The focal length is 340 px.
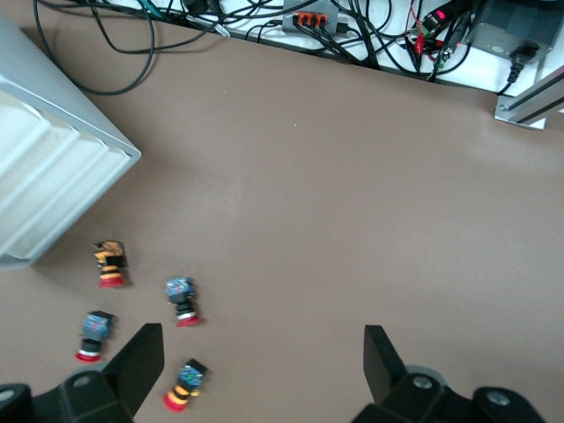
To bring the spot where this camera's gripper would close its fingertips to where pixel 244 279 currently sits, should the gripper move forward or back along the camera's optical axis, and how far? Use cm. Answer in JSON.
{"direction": "forward", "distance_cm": 40.4}

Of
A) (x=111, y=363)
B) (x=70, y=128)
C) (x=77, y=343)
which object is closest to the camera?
(x=111, y=363)

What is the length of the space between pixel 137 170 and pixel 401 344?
531mm

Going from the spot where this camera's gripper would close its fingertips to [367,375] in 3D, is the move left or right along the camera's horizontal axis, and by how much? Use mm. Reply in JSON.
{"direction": "right", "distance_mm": 45}

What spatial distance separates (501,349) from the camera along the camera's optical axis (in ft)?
1.77

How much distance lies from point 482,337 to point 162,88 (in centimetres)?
68.0

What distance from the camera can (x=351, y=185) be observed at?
56.9 centimetres

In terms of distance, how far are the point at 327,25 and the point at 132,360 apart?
0.60 m

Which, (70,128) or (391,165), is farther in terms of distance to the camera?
(391,165)

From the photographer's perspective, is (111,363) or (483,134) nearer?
(111,363)

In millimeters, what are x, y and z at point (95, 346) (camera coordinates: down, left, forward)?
(214, 308, 552)

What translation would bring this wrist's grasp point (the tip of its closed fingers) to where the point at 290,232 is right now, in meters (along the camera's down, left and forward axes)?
(-0.034, -0.020, 0.405)

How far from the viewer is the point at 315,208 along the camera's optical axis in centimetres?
57.0

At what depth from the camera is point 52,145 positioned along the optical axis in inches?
17.01

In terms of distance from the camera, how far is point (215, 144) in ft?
1.92

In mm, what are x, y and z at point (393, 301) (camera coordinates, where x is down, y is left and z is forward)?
(140, -177, 553)

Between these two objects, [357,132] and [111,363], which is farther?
[357,132]

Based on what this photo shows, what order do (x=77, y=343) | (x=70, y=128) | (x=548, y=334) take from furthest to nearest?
(x=77, y=343) → (x=548, y=334) → (x=70, y=128)

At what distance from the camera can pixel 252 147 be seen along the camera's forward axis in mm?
582

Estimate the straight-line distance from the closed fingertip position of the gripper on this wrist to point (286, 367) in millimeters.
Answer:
432

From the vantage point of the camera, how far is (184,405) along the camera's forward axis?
539 millimetres

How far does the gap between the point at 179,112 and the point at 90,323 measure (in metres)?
0.38

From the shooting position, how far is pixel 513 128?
55.7 cm

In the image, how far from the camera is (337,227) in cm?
56.6

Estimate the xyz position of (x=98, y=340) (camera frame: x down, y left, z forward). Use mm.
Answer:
(204, 304, 552)

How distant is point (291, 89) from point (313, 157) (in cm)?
12.4

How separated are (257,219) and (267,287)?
0.373 ft
